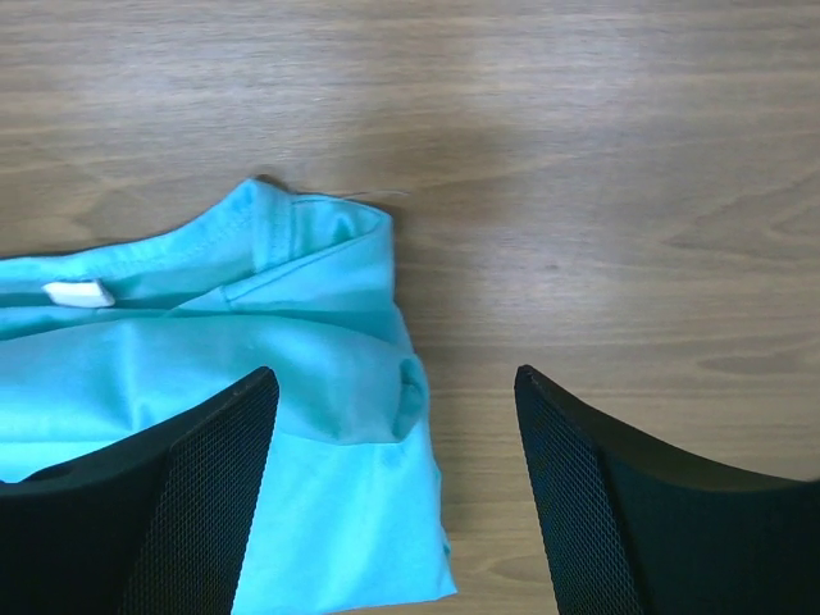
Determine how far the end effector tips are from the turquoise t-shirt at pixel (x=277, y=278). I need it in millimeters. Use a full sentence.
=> The turquoise t-shirt at pixel (x=277, y=278) is located 68 mm from the end effector's fingertips.
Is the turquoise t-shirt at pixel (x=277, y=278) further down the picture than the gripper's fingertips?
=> No.
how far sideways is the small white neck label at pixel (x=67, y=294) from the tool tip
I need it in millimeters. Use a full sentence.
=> The horizontal offset in the image from the tool tip to the small white neck label at pixel (x=67, y=294) is 138 mm to the left.
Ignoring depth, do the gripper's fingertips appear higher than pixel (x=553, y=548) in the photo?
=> Yes.
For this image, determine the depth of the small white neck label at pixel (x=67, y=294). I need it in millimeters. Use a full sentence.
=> The range from the camera to the small white neck label at pixel (x=67, y=294) is 207 mm.
